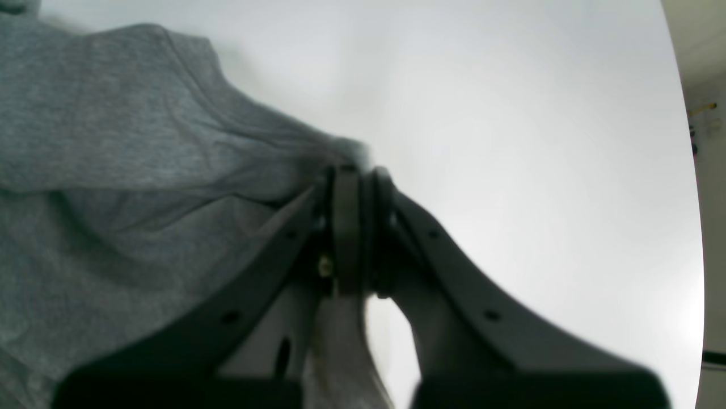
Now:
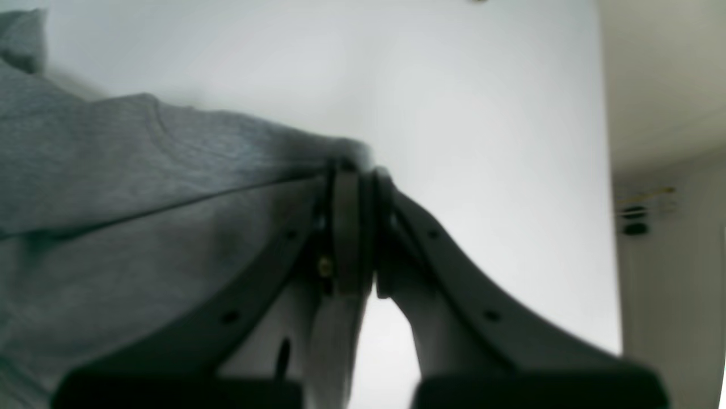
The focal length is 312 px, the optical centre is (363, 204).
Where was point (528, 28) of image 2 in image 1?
out of view
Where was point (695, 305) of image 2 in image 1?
out of view
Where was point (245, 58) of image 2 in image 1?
out of view
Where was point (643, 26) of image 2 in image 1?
out of view
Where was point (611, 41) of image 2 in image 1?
out of view
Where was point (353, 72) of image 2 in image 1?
out of view
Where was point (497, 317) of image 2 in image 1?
on the gripper
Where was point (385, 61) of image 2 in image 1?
out of view
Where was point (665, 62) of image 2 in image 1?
out of view
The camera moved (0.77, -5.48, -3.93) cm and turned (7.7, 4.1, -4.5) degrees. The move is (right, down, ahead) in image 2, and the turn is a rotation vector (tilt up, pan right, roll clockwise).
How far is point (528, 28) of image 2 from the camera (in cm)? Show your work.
Match in image 1: out of view, so can't triangulate
Estimated depth ≈ 45.9 cm
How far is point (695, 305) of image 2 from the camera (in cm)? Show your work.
Match in image 1: out of view, so can't triangulate
Estimated depth ≈ 83.3 cm
